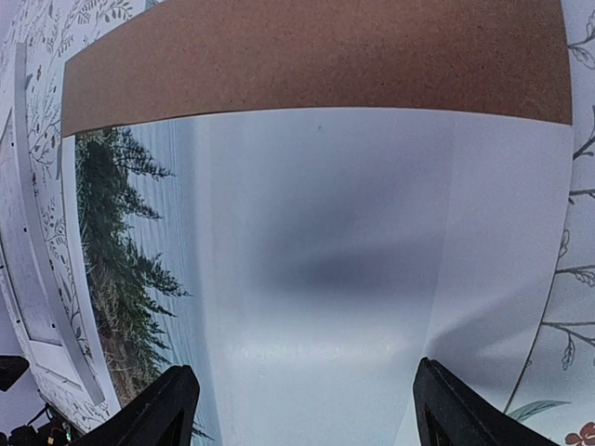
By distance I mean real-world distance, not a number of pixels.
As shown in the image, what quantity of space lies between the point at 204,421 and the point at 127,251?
0.376 ft

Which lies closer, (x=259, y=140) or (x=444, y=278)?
(x=444, y=278)

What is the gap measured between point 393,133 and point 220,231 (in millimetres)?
78

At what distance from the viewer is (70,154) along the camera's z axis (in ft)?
0.617

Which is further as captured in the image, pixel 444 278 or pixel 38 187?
pixel 38 187

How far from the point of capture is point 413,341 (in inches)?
3.89

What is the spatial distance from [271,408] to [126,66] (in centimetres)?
19.7

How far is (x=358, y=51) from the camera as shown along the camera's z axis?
0.301 feet

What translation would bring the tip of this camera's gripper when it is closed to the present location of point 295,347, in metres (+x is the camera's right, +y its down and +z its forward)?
(-0.003, -0.001, 0.028)

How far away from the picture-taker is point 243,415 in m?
0.146

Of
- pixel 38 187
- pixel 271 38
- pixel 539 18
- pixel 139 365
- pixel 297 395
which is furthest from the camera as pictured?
pixel 38 187

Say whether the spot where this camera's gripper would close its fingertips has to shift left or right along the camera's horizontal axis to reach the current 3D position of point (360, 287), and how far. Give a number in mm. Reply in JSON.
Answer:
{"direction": "right", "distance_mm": 19}

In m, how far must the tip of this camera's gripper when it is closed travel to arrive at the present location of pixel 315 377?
0.030

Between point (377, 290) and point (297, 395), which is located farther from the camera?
point (297, 395)

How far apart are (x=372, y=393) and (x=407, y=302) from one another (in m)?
0.043

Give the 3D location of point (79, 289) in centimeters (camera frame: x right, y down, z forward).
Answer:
(-18.1, 5.6, 21.4)

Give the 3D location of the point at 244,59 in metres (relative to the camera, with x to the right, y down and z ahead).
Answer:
(-0.021, -0.063, 0.111)

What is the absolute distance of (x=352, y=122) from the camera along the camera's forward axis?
97mm

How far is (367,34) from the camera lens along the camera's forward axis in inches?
3.51

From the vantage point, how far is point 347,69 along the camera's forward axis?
95mm

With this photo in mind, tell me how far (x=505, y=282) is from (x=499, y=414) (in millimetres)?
41

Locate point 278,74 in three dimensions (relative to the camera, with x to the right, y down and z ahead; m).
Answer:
(-0.007, -0.053, 0.106)

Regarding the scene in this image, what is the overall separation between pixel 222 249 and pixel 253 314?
0.030m

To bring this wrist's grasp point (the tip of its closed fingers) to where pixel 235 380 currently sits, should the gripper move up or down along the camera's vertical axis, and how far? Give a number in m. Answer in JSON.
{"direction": "down", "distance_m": 0.027}

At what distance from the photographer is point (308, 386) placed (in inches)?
4.82

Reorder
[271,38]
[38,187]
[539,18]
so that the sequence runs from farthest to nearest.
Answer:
[38,187], [271,38], [539,18]

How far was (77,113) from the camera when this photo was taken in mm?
180
